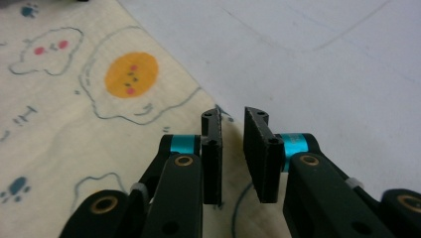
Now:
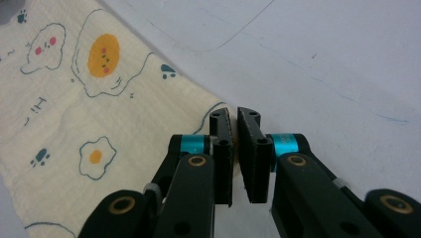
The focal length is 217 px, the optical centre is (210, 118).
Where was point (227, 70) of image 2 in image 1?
[329, 76]
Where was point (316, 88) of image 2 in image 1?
out of view
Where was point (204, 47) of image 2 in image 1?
[296, 46]
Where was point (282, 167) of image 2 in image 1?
on the gripper
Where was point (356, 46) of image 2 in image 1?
out of view
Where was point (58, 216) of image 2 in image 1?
hidden
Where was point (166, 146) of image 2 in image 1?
hidden
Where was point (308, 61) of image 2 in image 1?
out of view
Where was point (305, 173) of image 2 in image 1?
on the gripper
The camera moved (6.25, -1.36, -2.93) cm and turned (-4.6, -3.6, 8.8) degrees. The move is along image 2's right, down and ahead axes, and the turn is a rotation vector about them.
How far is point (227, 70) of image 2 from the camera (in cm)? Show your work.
In image 1: (329, 76)
Lens distortion: small
With the camera's turn undone = (329, 76) rotated by (4.6, 3.6, -8.8) degrees = (341, 36)
Shift in x = 341 − 227 = 114 px
Pixels from centre = 341 − 210 = 131 px
Depth = (focal length × move right − pixels from centre × move ahead) / shift = (217 × 6.25 − 131 × (-2.93)) / 114 = (1356.25 − (-383.83)) / 114 = 1740.08 / 114 = 15.3 cm
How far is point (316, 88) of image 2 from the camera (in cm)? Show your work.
In image 1: out of view, so can't triangulate
Estimated depth ≈ 13.2 cm
